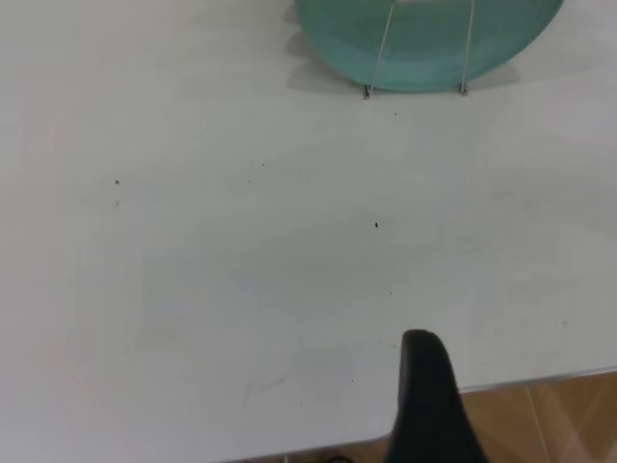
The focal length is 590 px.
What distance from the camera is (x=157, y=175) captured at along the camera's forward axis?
51.2cm

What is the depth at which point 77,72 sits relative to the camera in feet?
1.82

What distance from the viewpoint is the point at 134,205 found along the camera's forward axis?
0.50m

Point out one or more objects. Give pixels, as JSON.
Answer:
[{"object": "rack wires", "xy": [366, 90]}]

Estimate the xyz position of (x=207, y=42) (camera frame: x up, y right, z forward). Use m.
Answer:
(0.187, -0.102, 0.566)

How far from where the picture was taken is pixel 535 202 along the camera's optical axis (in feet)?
1.61

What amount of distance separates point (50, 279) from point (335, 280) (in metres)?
0.23

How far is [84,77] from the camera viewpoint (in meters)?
0.55

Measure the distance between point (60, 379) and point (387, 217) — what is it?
282 mm

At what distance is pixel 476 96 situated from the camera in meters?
0.53

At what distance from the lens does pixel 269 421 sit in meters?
0.43

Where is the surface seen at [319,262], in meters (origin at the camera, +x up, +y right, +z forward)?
(-0.020, 0.004, 0.476)

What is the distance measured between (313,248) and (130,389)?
0.576ft

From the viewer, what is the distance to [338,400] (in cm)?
43.5

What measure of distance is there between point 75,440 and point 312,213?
9.71 inches
